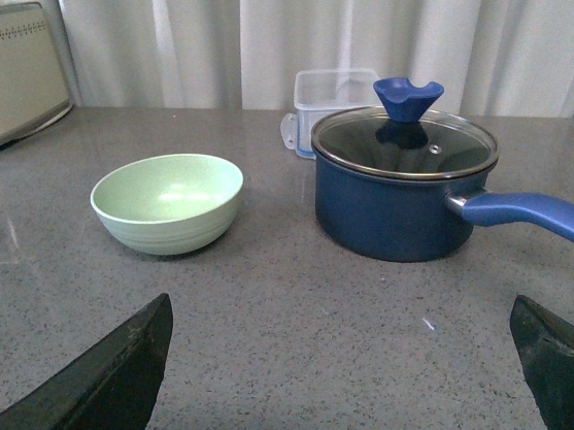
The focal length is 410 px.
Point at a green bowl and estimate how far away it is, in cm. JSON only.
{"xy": [167, 203], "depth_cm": 43.3}
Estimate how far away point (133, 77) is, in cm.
76.8
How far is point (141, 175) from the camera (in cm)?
41.9
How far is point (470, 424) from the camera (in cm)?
23.8
